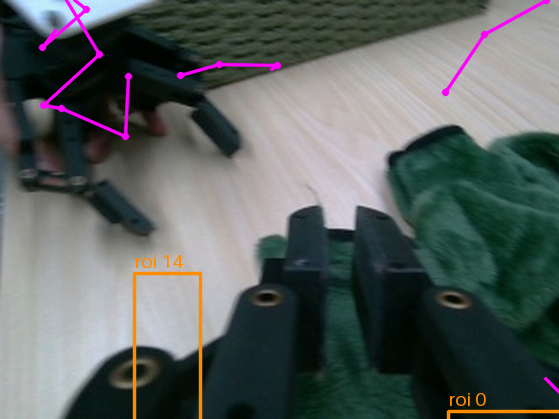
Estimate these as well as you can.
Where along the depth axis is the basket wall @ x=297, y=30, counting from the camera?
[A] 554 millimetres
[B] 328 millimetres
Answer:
[B] 328 millimetres
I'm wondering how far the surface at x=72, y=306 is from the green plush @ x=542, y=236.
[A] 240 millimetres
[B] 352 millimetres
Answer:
[A] 240 millimetres
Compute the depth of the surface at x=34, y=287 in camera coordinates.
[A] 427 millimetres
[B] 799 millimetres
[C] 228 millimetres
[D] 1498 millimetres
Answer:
[C] 228 millimetres
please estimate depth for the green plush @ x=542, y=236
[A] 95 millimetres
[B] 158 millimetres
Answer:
[B] 158 millimetres
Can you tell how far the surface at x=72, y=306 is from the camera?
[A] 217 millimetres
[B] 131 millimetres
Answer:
[A] 217 millimetres
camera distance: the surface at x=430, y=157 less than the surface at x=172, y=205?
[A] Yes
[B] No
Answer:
[A] Yes
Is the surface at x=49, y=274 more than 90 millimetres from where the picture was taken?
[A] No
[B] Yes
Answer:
[B] Yes
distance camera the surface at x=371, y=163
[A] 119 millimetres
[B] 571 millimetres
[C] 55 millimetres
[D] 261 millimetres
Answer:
[D] 261 millimetres
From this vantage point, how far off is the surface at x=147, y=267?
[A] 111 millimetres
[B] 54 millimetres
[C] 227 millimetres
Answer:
[C] 227 millimetres
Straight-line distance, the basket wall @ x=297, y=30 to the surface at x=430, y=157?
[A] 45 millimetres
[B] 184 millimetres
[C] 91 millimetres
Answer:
[B] 184 millimetres
